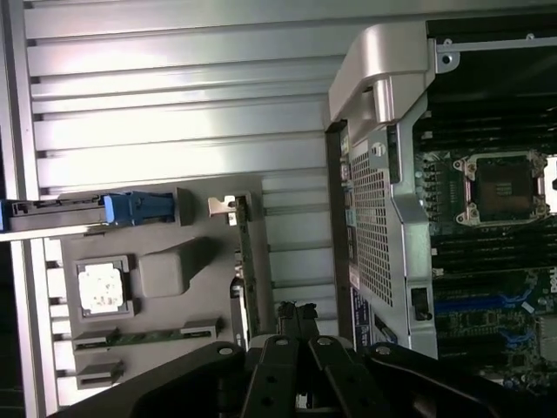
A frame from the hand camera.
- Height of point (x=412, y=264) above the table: 0.165 m
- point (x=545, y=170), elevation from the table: 0.018 m
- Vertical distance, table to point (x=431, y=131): 0.028 m
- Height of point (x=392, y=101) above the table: 0.161 m
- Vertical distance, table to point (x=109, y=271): 0.022 m
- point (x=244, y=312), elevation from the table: 0.080 m
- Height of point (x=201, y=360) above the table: 0.274 m
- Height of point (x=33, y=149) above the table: 0.000 m
